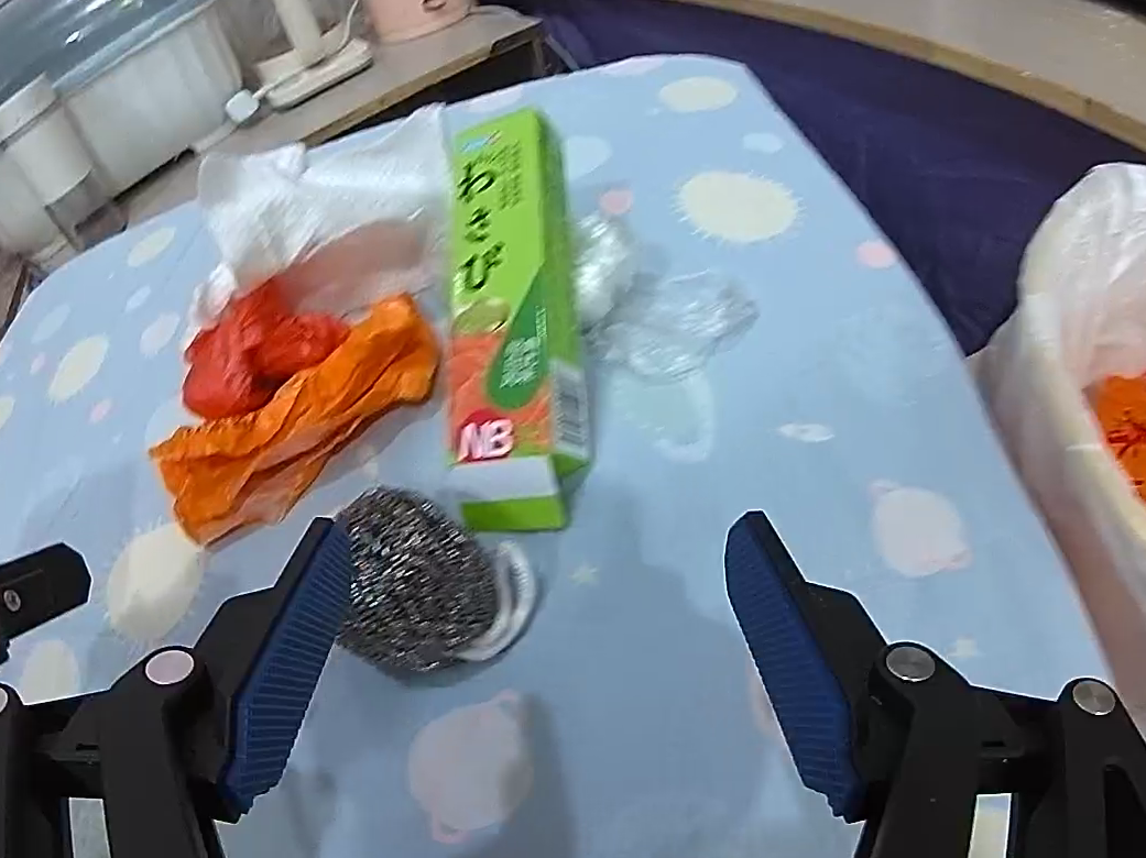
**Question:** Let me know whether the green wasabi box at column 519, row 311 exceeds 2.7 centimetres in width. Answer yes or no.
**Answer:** Yes.

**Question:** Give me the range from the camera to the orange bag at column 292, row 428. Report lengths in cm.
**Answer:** 27.3 centimetres.

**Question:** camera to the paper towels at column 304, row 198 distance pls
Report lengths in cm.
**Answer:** 28.8 centimetres.

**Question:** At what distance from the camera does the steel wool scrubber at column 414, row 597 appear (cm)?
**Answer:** 18.2 centimetres.

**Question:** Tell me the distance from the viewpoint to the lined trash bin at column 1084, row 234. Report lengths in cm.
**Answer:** 23.3 centimetres.

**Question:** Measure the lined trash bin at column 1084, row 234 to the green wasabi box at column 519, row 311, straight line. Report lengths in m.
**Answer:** 0.259 metres.

